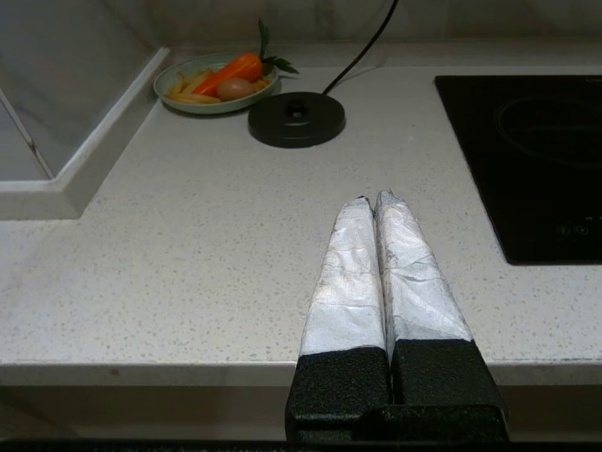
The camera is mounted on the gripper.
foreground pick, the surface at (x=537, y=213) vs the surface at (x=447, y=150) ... The surface at (x=537, y=213).
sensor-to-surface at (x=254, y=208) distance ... 47 centimeters.
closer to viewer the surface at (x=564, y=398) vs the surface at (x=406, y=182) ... The surface at (x=564, y=398).
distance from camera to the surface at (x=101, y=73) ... 56 centimeters.
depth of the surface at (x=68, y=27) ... 49 centimeters.
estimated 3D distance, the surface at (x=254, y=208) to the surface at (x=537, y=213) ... 31 centimeters.
